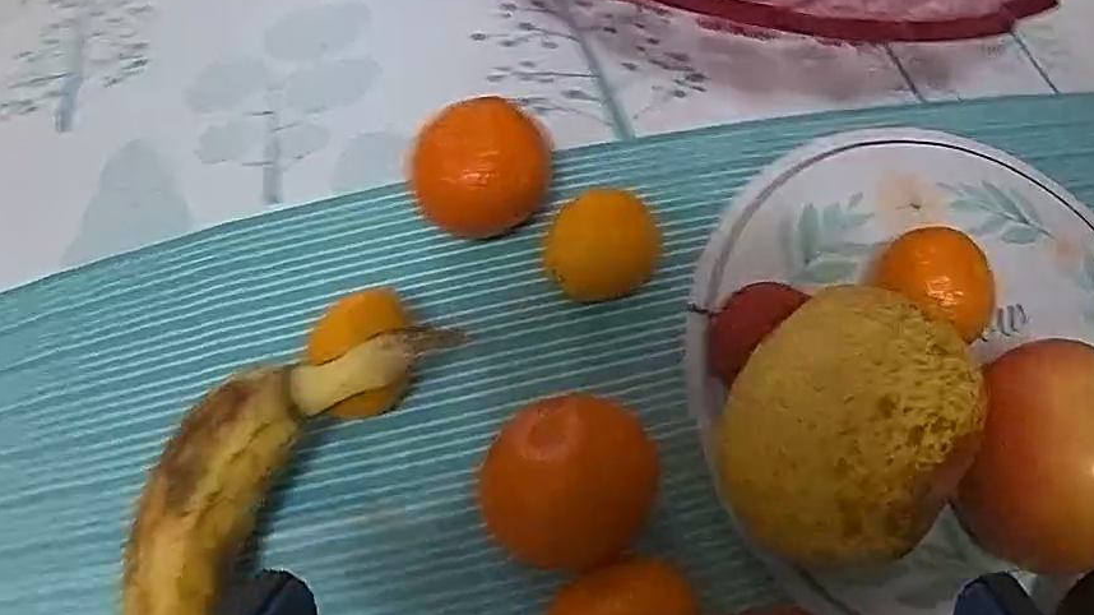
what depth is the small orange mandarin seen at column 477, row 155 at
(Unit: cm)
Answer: 22.1 cm
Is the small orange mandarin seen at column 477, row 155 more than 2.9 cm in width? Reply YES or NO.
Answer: YES
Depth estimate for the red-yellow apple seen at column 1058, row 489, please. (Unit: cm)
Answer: 17.4 cm
